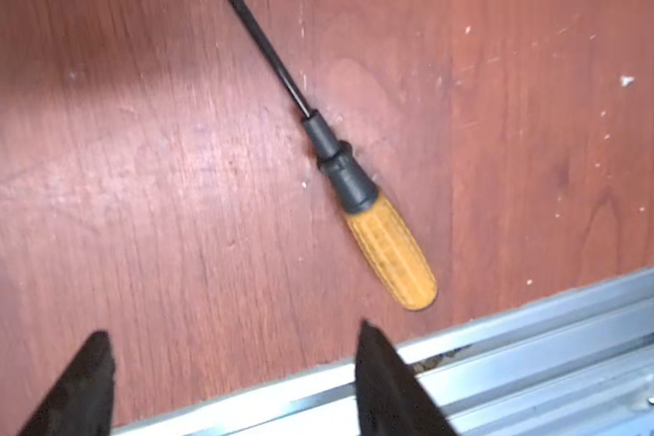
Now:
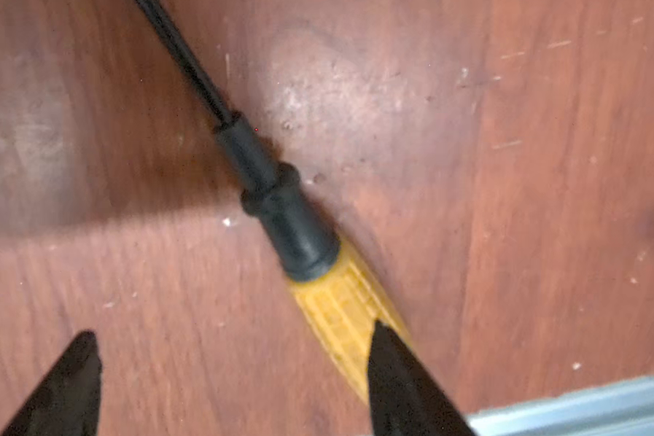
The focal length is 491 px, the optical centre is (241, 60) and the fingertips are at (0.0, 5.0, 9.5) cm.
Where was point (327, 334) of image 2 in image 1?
[374, 246]
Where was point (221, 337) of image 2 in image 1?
[300, 270]
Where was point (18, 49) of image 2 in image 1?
[187, 78]
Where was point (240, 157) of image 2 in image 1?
[315, 138]
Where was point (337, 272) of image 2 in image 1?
[378, 206]
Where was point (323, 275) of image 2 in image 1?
[369, 208]
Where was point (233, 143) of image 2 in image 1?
[310, 130]
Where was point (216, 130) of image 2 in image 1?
[301, 121]
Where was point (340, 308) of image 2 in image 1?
[383, 227]
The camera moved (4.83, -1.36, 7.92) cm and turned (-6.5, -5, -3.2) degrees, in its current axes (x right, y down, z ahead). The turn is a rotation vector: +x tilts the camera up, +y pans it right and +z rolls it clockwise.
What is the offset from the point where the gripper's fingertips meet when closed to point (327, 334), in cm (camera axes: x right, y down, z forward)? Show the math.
In image 1: (374, 246)
Lens distortion: small
With the camera's turn undone = (374, 246) rotated by (6.5, 5, 3.2) degrees = (406, 197)
Shift in y = 197 − 334 = -137 px
Pixels from centre = 197 − 60 = 137 px
Depth = (focal length × move down − pixels from centre × move ahead) / shift = (491 × (-1.36) − 137 × 7.92) / (-137) = (-667.76 − 1085.04) / (-137) = -1752.8 / (-137) = 12.8 cm
Right of the camera ≈ 2.2 cm
Down from the camera ≈ 6.7 cm
From the fingertips = (right, down, depth) − fingertips = (2.2, 6.7, 12.8) − (0.0, 5.0, 9.5) = (2.2, 1.7, 3.3) cm
Is that point where the fingertips would close? no
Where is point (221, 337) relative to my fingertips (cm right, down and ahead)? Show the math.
In image 1: (300, 270)
Lens distortion: small
With the camera's turn undone = (300, 270) rotated by (6.5, 5, 3.2) degrees = (331, 213)
Shift in y = 213 − 337 = -124 px
Pixels from centre = 213 − 60 = 153 px
Depth = (focal length × move down − pixels from centre × move ahead) / shift = (491 × (-1.36) − 153 × 7.92) / (-124) = (-667.76 − 1211.76) / (-124) = -1879.52 / (-124) = 15.2 cm
Right of the camera ≈ -0.6 cm
Down from the camera ≈ 8.0 cm
From the fingertips = (right, down, depth) − fingertips = (-0.6, 8.0, 15.2) − (0.0, 5.0, 9.5) = (-0.6, 3.0, 5.7) cm
Is that point where the fingertips would close? no
